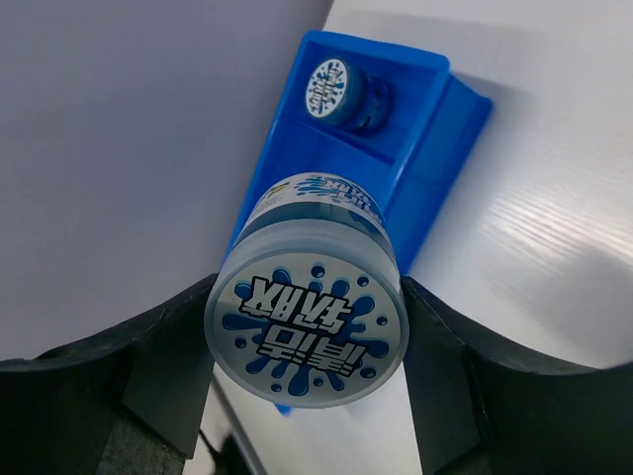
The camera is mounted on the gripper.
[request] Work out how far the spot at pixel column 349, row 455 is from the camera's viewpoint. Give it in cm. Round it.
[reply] approx. 41 centimetres
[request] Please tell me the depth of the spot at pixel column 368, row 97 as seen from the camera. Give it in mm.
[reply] approx. 384 millimetres
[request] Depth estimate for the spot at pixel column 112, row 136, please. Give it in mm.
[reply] approx. 483 millimetres
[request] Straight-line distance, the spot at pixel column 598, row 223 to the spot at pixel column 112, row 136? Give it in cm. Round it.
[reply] approx. 52 centimetres
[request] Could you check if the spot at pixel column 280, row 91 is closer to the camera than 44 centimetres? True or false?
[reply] false
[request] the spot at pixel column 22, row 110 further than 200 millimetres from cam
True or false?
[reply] true
